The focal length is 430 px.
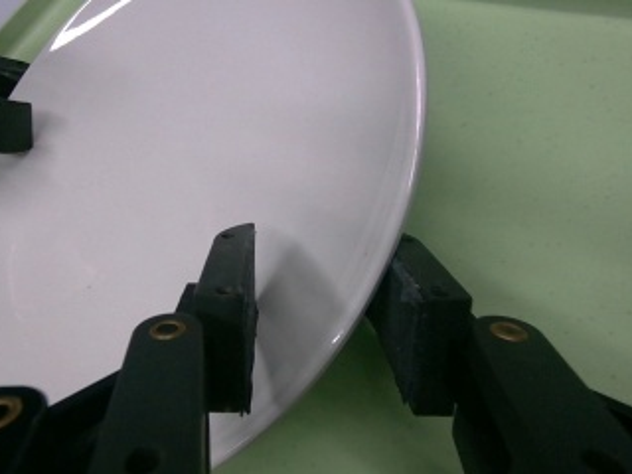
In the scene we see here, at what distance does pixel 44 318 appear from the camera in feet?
0.454

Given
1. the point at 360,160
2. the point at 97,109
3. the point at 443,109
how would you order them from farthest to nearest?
1. the point at 97,109
2. the point at 443,109
3. the point at 360,160

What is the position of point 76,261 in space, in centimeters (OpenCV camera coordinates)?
(-8.8, 0.9, 14.9)

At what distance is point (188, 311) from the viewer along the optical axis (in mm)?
73

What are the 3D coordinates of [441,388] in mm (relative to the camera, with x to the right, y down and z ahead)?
(20, 25, 73)

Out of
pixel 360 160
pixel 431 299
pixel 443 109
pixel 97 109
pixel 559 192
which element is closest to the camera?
pixel 431 299

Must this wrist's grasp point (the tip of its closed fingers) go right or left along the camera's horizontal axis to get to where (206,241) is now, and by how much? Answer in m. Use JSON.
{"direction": "left", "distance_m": 0.030}

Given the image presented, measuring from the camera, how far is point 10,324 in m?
0.142

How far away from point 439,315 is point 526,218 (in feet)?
0.213

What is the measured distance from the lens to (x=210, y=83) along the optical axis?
0.149 metres

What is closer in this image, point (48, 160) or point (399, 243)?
point (399, 243)

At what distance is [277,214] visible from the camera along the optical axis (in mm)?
107

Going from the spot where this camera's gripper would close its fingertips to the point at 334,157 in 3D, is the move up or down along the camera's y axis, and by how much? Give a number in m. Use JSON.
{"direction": "up", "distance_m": 0.025}

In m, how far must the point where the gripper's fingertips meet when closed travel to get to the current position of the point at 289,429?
0.045

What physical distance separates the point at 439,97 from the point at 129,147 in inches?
4.51

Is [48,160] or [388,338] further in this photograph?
[48,160]

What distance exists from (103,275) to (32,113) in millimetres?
100

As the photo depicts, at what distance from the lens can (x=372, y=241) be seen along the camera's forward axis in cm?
8.7

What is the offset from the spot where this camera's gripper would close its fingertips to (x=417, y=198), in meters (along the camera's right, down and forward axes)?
(0.031, -0.018, 0.019)

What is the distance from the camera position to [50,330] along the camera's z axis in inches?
5.26

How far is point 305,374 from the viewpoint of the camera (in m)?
0.082

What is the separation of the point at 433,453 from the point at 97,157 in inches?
6.13

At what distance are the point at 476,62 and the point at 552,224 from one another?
0.062 meters

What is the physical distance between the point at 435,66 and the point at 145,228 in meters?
0.113

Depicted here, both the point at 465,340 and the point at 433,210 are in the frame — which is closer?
the point at 465,340

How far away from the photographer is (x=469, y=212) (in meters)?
0.125

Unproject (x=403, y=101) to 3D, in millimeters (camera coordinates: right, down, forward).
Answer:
(18, -29, 93)
